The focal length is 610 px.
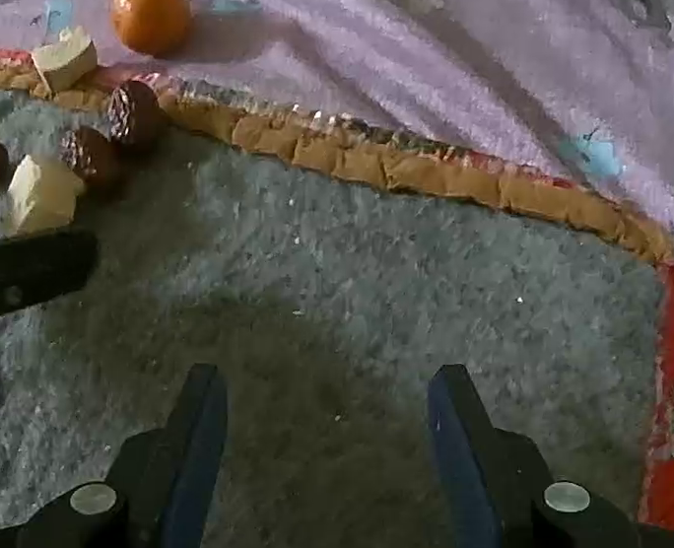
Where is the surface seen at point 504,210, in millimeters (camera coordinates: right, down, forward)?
(49, -18, 174)

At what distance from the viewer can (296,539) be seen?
137 millimetres

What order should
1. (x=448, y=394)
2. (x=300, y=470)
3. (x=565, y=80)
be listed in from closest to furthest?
1. (x=448, y=394)
2. (x=300, y=470)
3. (x=565, y=80)

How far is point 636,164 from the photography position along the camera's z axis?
192 millimetres

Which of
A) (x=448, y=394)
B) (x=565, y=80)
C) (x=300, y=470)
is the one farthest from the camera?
(x=565, y=80)

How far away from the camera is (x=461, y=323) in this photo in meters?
0.162

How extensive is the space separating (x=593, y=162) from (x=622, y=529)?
153mm

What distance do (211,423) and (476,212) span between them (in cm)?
11.0

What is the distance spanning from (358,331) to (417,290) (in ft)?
0.067

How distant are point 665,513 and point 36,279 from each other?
0.165m

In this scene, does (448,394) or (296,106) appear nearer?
(448,394)

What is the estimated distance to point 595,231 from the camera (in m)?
0.163

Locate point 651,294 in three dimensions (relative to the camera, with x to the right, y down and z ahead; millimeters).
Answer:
(86, 7, 151)

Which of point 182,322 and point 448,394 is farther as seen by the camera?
point 182,322

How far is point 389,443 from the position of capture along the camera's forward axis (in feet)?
0.485

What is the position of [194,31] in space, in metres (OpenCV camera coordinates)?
(-0.061, -0.104, 0.243)

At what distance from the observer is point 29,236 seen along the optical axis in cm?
13.9

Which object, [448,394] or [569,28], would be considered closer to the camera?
[448,394]

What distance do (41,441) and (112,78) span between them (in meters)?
0.142

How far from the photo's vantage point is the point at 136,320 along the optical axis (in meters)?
0.171

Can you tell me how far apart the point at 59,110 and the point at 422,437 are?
0.180 meters

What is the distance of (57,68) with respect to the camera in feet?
0.684

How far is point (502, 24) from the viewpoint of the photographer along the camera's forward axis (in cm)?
23.8
